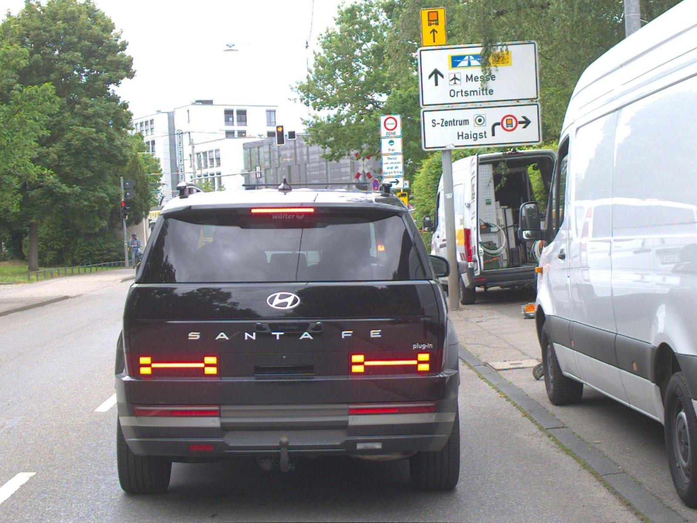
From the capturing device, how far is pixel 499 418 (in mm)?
11701

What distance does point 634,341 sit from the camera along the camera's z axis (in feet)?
29.1

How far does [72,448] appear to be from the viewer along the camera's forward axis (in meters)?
10.4

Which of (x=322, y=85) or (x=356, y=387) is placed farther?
(x=322, y=85)

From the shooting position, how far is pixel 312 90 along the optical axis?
64683 mm

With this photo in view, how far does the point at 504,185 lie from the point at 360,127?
38.3 metres

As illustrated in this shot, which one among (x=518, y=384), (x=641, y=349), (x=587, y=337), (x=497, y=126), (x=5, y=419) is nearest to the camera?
(x=641, y=349)

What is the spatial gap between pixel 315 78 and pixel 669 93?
57.2 m

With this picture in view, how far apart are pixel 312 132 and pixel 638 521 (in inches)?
2492

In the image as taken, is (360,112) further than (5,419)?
Yes

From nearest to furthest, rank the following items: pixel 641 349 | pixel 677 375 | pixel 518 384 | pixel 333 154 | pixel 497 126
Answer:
pixel 677 375
pixel 641 349
pixel 518 384
pixel 497 126
pixel 333 154

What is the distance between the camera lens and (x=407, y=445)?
746 cm

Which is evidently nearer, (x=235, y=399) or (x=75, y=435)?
(x=235, y=399)

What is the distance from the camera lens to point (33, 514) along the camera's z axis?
25.8 ft

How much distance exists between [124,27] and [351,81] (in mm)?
10730

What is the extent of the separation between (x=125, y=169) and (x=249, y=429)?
218 ft

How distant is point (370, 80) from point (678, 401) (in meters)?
58.5

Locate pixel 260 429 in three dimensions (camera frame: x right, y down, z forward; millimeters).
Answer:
(-440, 834, 7444)

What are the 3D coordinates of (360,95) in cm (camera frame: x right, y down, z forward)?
(51, -738, 6680)

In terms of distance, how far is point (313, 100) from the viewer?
6493cm

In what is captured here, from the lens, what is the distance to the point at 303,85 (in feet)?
212

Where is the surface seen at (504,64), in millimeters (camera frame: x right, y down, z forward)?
(2613, -3274, 24974)

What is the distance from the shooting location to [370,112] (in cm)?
6436
